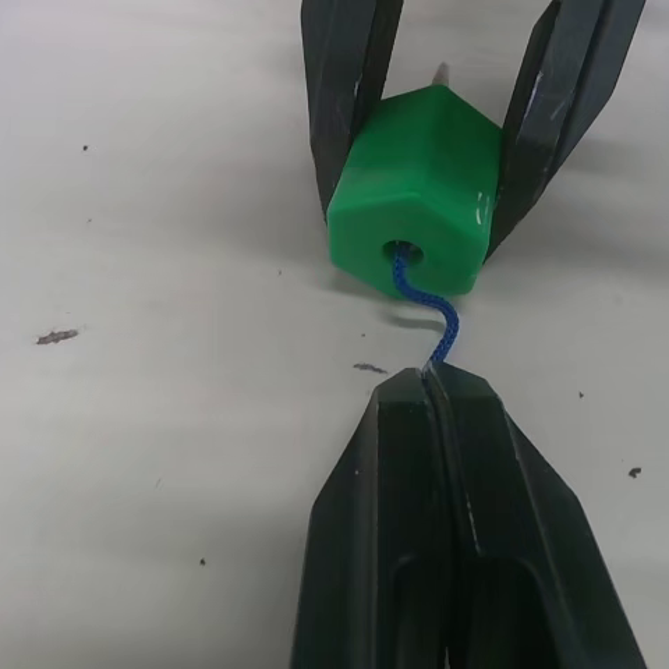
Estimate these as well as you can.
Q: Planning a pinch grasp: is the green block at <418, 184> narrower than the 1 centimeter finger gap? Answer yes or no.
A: no
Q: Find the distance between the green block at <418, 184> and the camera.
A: It's roughly 0.088 meters from the lens.
